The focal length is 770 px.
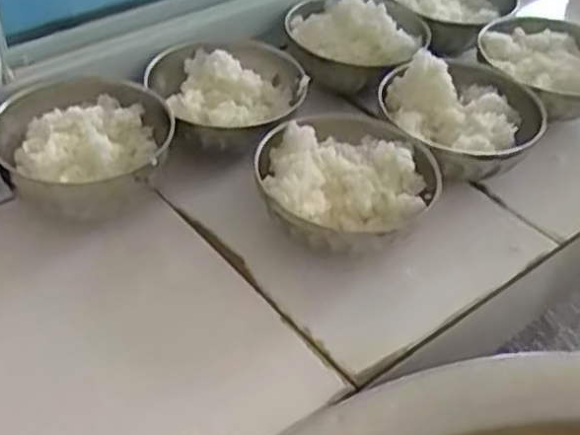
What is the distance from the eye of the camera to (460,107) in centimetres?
75.6

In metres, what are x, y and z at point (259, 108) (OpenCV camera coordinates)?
(-0.029, -0.105, 0.743)

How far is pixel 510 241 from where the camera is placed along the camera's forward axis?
2.281 ft

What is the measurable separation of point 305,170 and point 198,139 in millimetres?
109

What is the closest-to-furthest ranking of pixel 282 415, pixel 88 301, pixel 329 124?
1. pixel 282 415
2. pixel 88 301
3. pixel 329 124

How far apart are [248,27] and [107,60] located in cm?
17.7

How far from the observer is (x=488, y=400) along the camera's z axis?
56.7 cm

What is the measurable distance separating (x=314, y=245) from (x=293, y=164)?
3.08 inches

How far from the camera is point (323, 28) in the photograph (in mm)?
833

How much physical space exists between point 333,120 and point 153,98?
0.17 meters

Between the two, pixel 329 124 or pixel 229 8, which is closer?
pixel 329 124

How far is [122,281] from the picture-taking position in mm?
628

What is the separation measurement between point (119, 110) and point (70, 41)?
107mm

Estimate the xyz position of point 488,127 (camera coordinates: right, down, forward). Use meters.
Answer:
(0.184, -0.084, 0.723)

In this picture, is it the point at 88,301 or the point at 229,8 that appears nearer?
the point at 88,301

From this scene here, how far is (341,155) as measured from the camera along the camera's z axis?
66.5 cm

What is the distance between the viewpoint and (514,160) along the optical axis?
70.4 cm

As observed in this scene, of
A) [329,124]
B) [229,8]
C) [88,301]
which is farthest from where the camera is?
[229,8]

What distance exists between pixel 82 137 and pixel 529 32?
1.691 feet

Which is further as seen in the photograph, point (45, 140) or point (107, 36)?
point (107, 36)

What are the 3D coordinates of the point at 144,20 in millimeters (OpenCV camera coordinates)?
(-145, -197, 759)

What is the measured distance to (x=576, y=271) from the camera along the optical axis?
0.73 meters

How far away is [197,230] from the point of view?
2.139 ft
